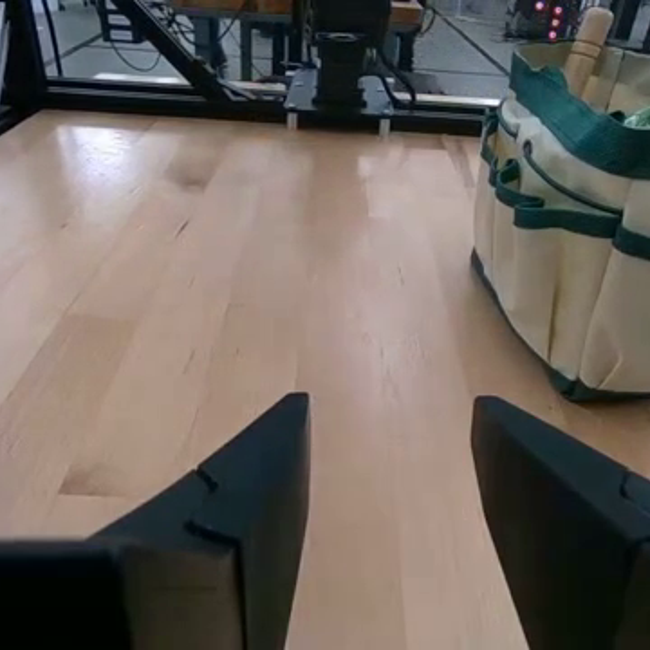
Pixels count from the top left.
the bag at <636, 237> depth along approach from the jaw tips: 14.8 cm
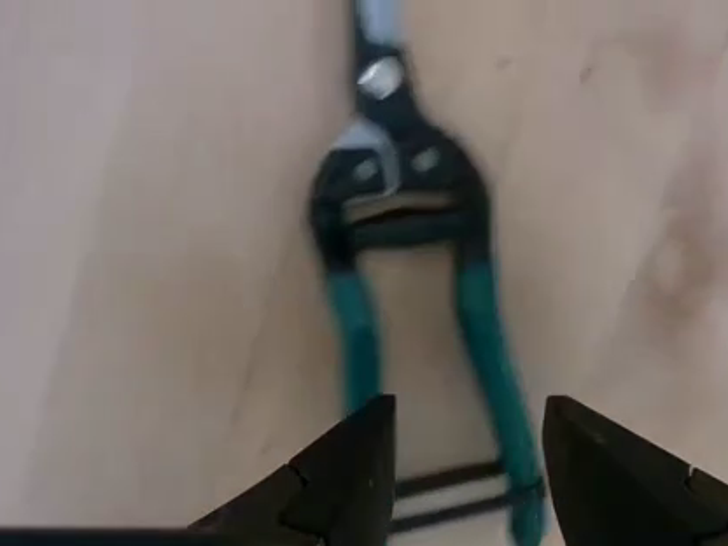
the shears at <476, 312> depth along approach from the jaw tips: 5.3 cm
